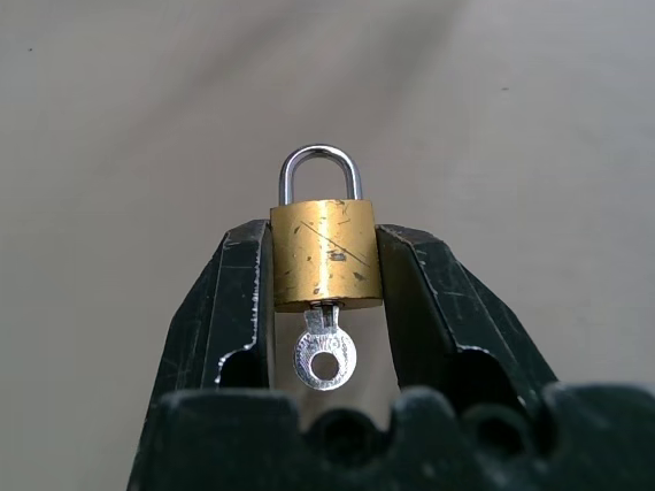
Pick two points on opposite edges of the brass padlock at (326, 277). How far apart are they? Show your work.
Real span ≈ 6.1 cm
Edges: (314, 145), (336, 386)
Span in pixels = √((336 − 314)² + (386 − 145)²) = 242 px
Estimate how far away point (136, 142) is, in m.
0.17
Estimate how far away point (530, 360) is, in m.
0.06
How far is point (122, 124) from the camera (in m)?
0.17
